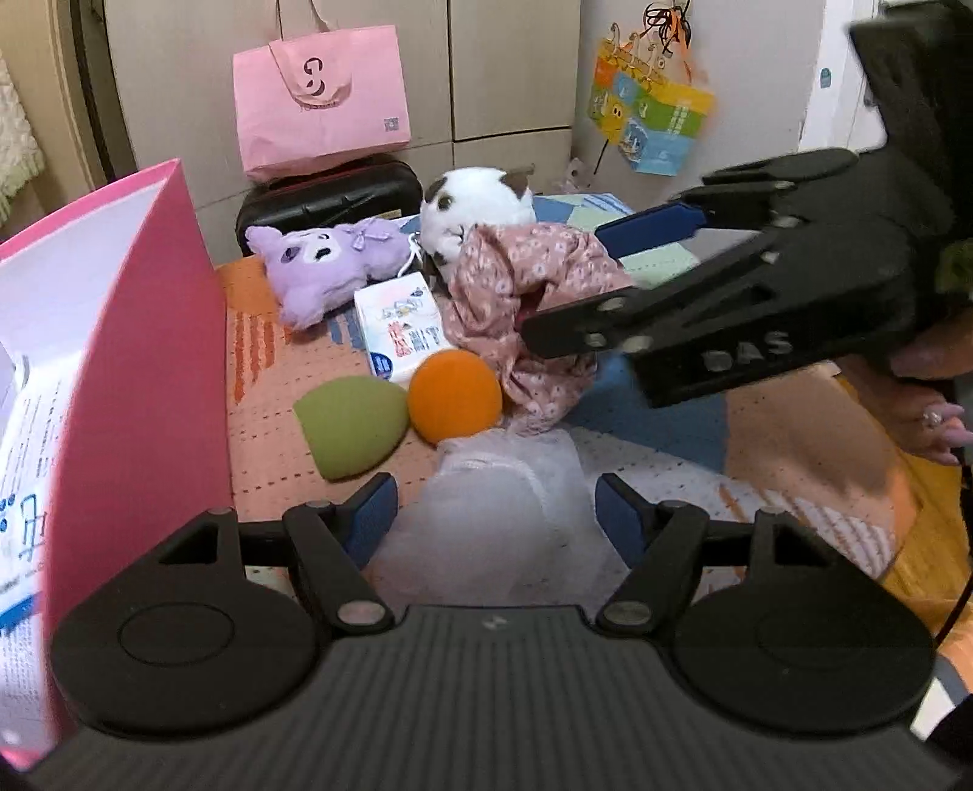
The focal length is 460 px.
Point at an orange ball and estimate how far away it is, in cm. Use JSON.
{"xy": [456, 395], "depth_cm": 17.2}
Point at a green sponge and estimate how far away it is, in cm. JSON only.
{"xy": [349, 426], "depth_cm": 16.8}
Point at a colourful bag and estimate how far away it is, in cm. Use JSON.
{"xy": [650, 122], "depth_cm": 66.4}
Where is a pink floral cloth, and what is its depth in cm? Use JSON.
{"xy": [529, 291], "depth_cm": 18.6}
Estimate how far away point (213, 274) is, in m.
0.247
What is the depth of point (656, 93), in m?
0.623
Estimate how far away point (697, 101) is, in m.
0.616
